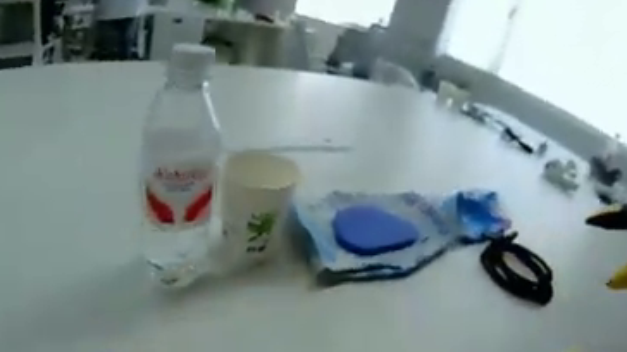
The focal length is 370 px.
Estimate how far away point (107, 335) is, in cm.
20.5
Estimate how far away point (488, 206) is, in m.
0.525
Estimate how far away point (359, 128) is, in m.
0.757
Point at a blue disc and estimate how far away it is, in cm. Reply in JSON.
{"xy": [364, 230], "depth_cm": 38.7}
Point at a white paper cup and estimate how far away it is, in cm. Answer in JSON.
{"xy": [250, 218], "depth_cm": 28.4}
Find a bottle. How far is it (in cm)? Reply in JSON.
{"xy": [181, 147], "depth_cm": 20.6}
